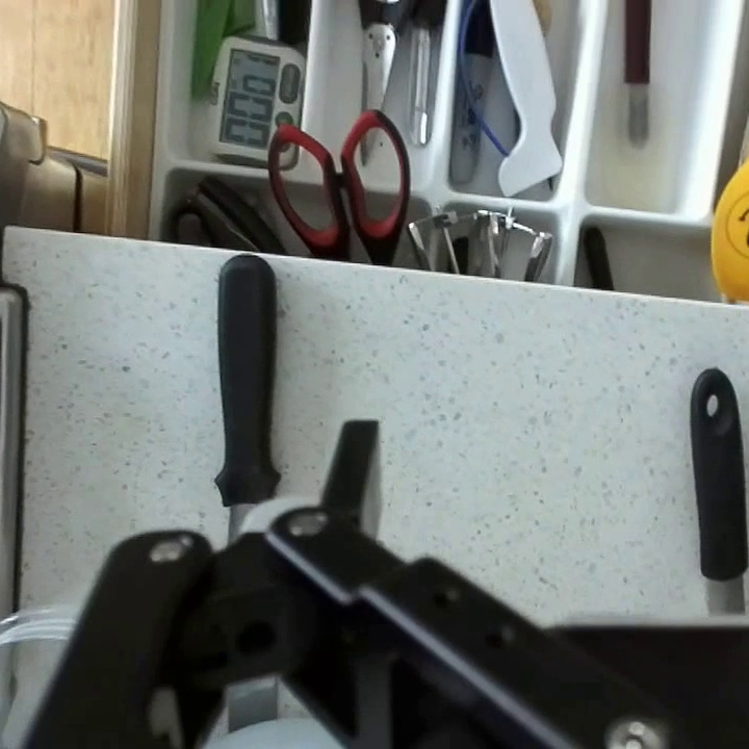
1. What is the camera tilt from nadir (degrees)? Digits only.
8
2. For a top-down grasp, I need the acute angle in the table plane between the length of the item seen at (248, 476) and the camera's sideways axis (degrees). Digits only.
90
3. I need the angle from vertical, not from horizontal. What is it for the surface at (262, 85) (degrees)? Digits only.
87
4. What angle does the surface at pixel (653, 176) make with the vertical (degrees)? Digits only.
87
